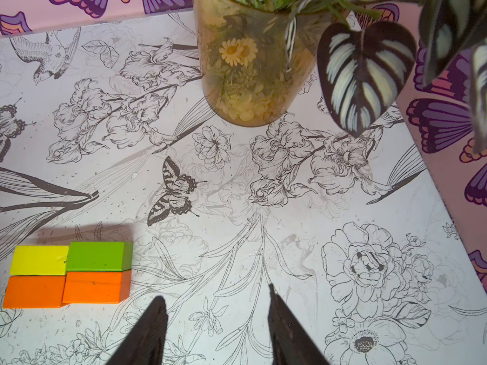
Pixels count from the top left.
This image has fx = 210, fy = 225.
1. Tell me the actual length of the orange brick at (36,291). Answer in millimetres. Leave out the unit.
60
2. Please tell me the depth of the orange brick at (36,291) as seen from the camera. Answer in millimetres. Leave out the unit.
228
